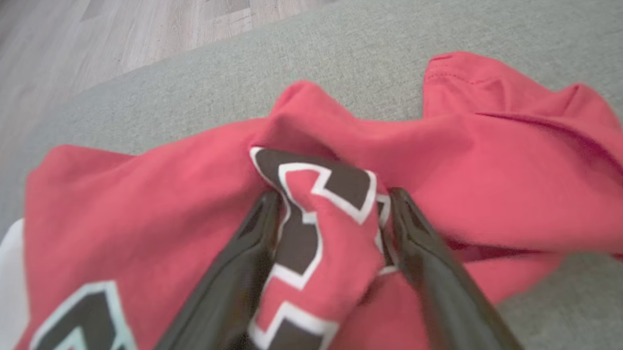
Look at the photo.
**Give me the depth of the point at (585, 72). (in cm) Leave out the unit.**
14

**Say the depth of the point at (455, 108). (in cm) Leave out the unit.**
13

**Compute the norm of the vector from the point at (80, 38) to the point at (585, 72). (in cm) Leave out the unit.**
150

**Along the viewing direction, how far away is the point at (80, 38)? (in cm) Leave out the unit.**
112

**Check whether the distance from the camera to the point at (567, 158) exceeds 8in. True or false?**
False

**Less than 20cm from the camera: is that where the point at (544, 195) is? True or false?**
True

